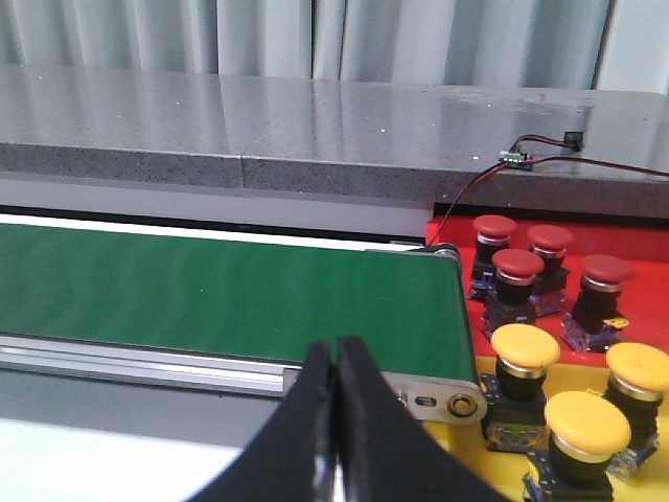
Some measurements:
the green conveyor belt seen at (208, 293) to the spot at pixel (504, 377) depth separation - 5.2cm
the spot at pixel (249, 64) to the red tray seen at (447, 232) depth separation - 47.9cm
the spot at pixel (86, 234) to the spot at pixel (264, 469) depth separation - 37.9cm
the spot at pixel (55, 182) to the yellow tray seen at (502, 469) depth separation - 32.2cm
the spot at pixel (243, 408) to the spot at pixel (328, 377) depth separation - 26.2cm
